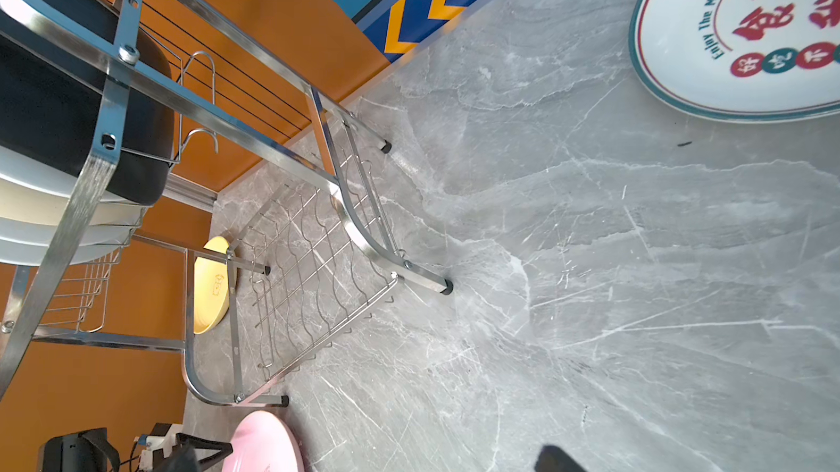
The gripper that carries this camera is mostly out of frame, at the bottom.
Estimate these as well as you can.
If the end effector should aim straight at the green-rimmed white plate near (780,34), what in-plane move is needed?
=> 30.7 cm to the right, then 10.7 cm up.
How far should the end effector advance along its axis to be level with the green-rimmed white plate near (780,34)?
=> 24.0 cm.
